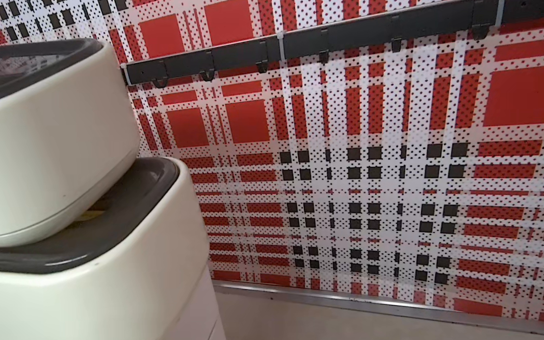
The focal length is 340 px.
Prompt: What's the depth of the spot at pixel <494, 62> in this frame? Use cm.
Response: 49.2 centimeters.

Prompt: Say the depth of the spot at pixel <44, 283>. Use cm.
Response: 12.9 centimeters.

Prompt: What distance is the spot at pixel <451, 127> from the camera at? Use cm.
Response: 54.1 centimeters.

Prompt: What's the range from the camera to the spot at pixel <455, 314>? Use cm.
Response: 65.3 centimeters.

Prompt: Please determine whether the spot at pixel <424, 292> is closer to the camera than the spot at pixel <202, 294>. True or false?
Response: False.

